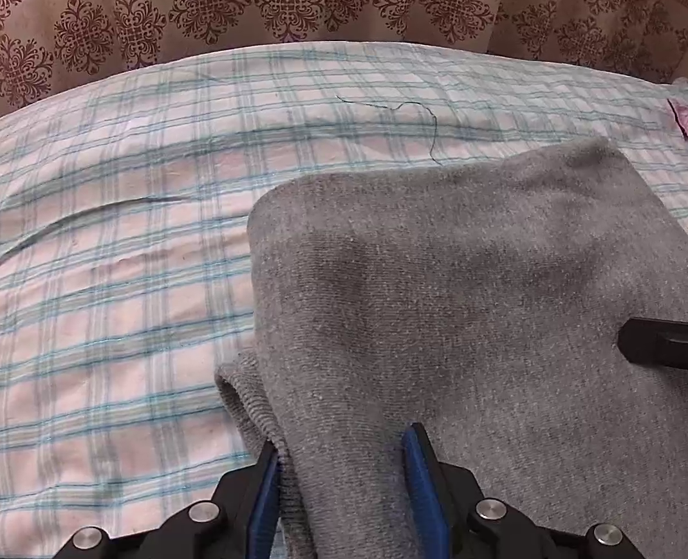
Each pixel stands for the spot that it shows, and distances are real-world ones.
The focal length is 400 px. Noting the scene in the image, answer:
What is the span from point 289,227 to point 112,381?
4.29 inches

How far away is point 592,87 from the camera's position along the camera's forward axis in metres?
0.379

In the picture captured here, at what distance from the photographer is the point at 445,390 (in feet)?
0.389

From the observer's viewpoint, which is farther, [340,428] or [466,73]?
[466,73]

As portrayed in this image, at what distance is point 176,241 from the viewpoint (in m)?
0.207

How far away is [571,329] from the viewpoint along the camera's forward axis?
13.5 cm

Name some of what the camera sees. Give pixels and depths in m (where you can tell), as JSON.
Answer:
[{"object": "grey pants", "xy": [475, 316], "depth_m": 0.132}, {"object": "loose dark thread", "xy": [411, 102]}, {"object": "bed", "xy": [24, 316], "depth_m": 0.170}]

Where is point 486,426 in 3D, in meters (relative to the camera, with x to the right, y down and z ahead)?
(0.045, 0.045, 0.113)

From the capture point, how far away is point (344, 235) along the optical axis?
0.135 metres

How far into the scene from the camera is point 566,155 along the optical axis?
184 mm

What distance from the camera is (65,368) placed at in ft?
0.510

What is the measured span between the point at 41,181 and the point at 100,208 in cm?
6.5

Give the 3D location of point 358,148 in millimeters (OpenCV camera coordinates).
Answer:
(10, -90, 263)

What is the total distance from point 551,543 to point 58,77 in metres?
0.696

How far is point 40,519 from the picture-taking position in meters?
0.110

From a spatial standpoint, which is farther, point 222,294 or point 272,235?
point 222,294

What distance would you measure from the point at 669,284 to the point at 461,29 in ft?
2.107

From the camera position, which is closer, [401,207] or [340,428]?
[340,428]
